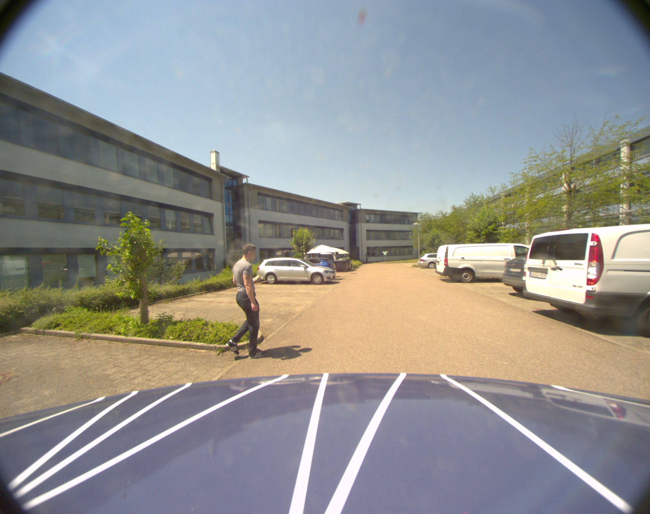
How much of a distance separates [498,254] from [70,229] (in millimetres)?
20828

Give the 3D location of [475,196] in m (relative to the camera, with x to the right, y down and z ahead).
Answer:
(19.35, -8.08, 29.53)

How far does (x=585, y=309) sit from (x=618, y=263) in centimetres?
86

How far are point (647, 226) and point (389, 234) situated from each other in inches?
1433

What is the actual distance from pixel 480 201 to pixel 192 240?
31.5 m

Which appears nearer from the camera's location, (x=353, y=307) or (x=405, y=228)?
(x=353, y=307)

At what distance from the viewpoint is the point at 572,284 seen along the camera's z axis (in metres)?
4.17

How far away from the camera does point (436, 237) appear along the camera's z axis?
23.1 metres

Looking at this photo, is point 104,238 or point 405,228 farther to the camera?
point 405,228

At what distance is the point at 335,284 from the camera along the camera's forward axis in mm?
12920

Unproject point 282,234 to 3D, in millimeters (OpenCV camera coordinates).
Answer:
(-5548, -3241, 28965)

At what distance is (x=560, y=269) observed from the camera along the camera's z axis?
444 centimetres

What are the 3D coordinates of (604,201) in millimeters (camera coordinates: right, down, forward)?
(17382, -3635, 14239)

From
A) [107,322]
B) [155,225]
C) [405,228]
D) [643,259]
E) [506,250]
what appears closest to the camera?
[643,259]

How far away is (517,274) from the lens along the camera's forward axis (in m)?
7.11

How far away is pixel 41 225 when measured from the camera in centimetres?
1049

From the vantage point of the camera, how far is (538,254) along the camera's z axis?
5.04m

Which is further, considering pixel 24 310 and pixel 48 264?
pixel 48 264

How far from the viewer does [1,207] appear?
9.56m

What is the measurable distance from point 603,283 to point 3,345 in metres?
10.8

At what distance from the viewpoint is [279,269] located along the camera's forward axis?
1259 cm

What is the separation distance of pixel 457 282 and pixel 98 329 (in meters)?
13.9

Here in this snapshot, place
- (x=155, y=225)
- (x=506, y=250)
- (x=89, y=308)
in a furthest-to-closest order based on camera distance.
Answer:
(x=155, y=225)
(x=506, y=250)
(x=89, y=308)
